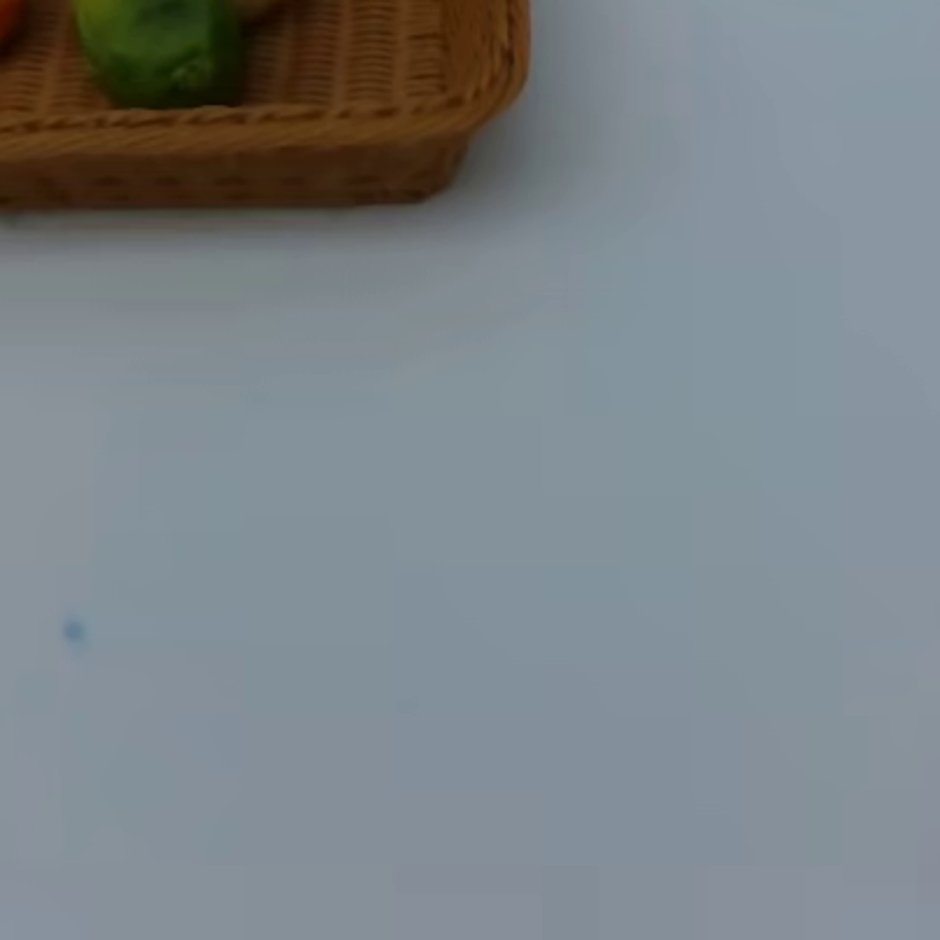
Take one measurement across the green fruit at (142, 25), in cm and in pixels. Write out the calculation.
Actual size ≈ 6.1 cm
Opposite edges: (77, 30), (236, 19)
Size in pixels = √((236 - 77)² + (30 - 19)²) = 159 px
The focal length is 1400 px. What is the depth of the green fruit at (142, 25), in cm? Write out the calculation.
Distance from the camera = focal length · actual size / size in pixels = 1400 · 6.1 / 159 = 53.7 cm
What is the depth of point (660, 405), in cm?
49.0
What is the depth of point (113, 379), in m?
0.513
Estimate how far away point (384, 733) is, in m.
0.418
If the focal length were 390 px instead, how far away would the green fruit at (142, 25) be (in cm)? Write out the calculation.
Distance from the camera = focal length · actual size / size in pixels = 390 · 6.1 / 159 = 15.0 cm
